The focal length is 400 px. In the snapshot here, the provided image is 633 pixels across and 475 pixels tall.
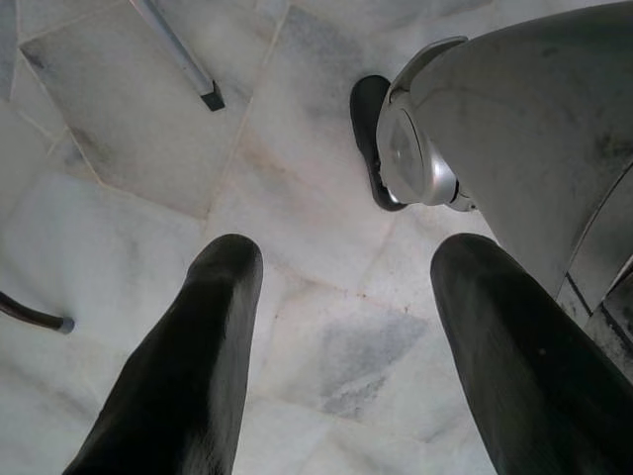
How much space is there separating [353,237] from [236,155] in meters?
0.208

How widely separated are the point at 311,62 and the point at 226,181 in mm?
201

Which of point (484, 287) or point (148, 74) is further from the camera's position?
point (148, 74)

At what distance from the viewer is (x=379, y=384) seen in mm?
684

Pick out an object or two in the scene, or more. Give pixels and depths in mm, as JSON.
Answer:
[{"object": "marble floor", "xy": [120, 197], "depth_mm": 584}]

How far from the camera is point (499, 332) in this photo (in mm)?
69

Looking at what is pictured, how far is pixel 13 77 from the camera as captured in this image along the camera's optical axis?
527 mm

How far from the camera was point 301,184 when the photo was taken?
0.578m

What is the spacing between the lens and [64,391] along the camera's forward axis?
697mm

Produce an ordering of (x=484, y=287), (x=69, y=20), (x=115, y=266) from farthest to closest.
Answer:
(x=115, y=266), (x=69, y=20), (x=484, y=287)

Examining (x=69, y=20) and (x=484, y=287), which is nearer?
(x=484, y=287)

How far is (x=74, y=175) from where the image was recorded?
1.880 ft

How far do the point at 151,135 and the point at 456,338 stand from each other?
56.1 cm

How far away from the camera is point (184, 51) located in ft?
1.469

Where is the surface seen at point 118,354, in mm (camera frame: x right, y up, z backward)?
(-344, -192, -671)

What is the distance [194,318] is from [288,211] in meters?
0.528

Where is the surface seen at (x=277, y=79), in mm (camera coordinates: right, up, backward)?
(-57, 217, -531)

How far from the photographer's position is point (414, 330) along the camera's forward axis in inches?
25.56
